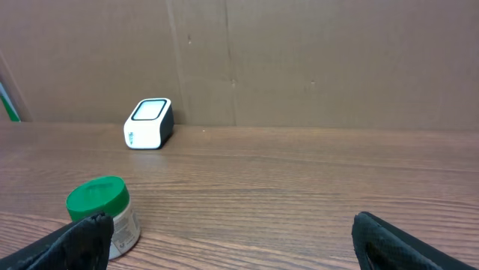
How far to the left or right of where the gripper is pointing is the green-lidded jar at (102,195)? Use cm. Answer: 16.1 cm left.
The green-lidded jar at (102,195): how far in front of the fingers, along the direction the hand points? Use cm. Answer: About 15.7 cm.
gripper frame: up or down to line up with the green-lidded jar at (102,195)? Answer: Down.
